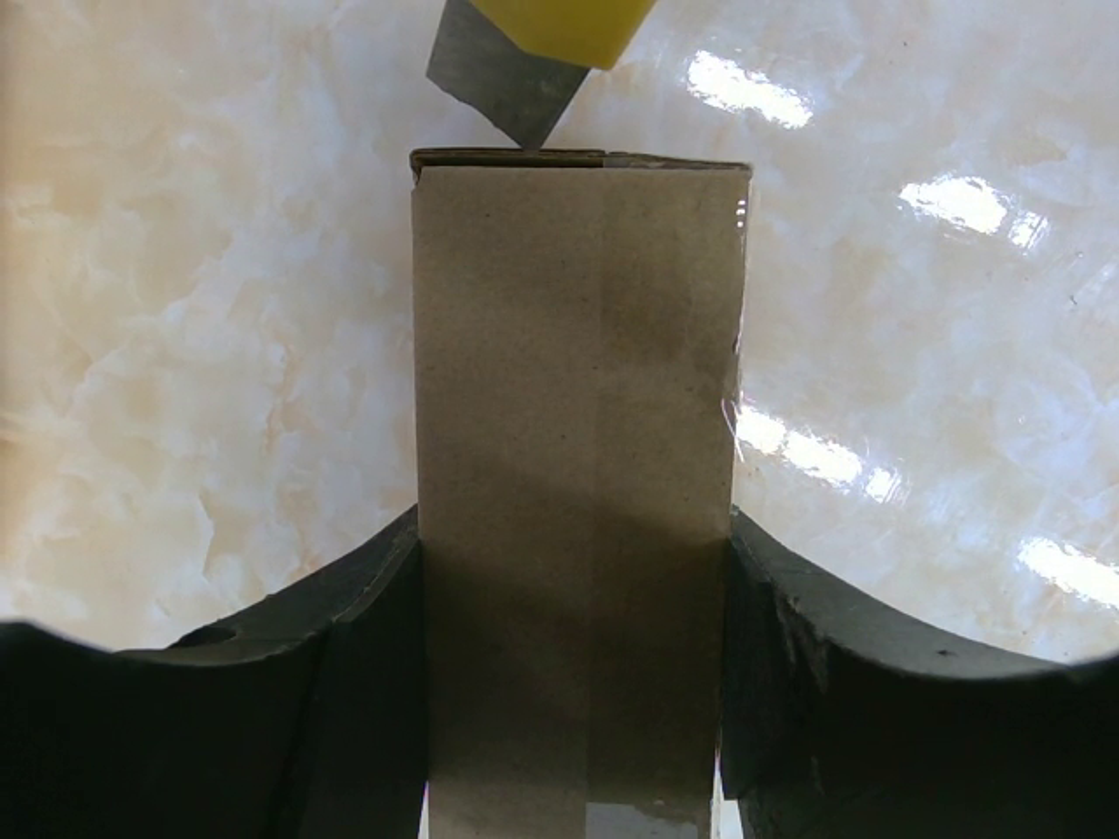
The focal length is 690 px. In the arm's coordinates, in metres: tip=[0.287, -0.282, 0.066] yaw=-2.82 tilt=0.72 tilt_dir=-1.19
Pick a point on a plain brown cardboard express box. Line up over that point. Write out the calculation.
Plain brown cardboard express box: pixel (581, 271)
Going straight down, the gripper lands at: (572, 508)
Error right in the image ≈ 0.004 m
Error up in the image ≈ 0.048 m
Image right, in the arm's axes = (cos(yaw), sin(yaw)) = (cos(-2.82), sin(-2.82)) = (-0.949, -0.316)
Image up, in the arm's axes = (-sin(yaw), cos(yaw)) = (0.316, -0.949)
Move = error right × image right + error up × image up = 0.004 × (-0.949, -0.316) + 0.048 × (0.316, -0.949) = (0.011, -0.047) m
Target = tip + move = (0.287, -0.282) + (0.011, -0.047) = (0.298, -0.329) m
Length of the move = √(0.011² + (-0.047)²) = 0.048 m
Lined up already (within 0.02 m)? 0.048 ≥ 0.02, so no
